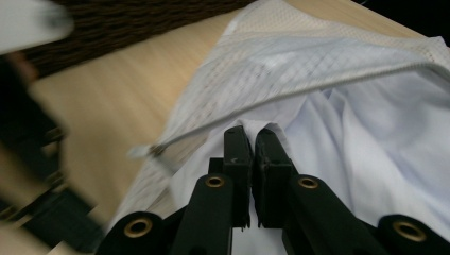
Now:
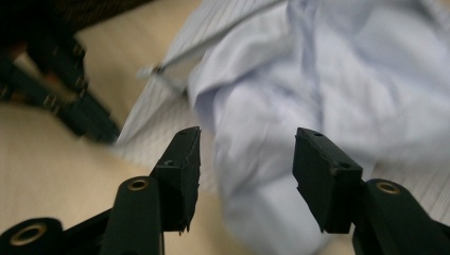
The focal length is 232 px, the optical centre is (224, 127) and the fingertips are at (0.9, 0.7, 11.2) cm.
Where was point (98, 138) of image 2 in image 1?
[77, 249]
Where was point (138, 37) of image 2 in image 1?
[133, 82]
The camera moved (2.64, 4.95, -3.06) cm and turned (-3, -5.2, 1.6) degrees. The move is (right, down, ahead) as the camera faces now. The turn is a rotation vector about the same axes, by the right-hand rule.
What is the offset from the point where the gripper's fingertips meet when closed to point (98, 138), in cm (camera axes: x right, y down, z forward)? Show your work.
In image 1: (77, 249)
Lens distortion: small
Without the rotation = (77, 249) rotated by (3, 5.2, -1.6) degrees = (111, 232)
Parallax in y = 232 − 138 = 94 px
Pixels from centre = 232 − 127 = 105 px
Depth = (focal length × move down − pixels from centre × move ahead) ÷ parallax = (232 × 4.95 − 105 × (-3.06)) ÷ 94 = (1148.4 − (-321.3)) ÷ 94 = 1469.7 ÷ 94 = 15.6 cm
Right of the camera = (x − centre x) × depth ÷ focal length = (98 − 224) × 15.6 ÷ 232 = -8.5 cm
Down from the camera = (y − centre y) × depth ÷ focal length = (138 − 127) × 15.6 ÷ 232 = 0.7 cm
Offset = (right, down, depth) − fingertips = (-8.5, 0.7, 15.6) − (0.9, 0.7, 11.2) = (-9.4, 0.0, 4.4) cm
Would closing now pinch that exact spot? no
